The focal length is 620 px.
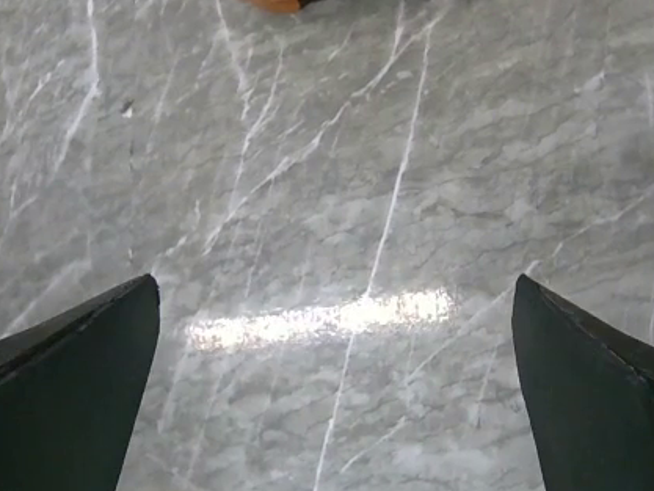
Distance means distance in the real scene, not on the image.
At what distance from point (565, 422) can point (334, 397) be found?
0.780 ft

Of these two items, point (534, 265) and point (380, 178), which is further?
point (380, 178)

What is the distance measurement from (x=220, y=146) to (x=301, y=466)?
202 millimetres

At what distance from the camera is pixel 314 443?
340 mm

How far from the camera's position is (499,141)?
32.9 centimetres

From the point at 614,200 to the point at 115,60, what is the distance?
355mm

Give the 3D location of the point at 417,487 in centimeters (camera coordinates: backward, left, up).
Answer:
(-31.4, -4.6, -12.2)

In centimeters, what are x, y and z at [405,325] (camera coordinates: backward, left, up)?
(-33.2, -4.2, -4.3)

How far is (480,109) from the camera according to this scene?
0.336 metres

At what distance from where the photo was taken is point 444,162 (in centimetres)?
33.9

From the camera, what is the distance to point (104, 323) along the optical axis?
12.2 centimetres

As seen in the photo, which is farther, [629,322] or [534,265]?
[534,265]

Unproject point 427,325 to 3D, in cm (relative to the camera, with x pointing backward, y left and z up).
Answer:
(-32.7, -5.3, -4.2)

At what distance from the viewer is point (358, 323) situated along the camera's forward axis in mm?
342

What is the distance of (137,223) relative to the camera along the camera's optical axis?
0.416m

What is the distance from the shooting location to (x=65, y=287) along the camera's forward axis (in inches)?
16.98

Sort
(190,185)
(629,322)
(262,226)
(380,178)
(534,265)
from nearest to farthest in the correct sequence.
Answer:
(629,322) → (534,265) → (380,178) → (262,226) → (190,185)

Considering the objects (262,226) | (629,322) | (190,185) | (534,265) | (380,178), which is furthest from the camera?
(190,185)

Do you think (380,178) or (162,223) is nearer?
(380,178)

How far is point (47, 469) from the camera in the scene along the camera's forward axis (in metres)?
0.101

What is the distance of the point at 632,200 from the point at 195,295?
255 millimetres

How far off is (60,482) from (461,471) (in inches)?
9.50

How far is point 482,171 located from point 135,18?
288 mm
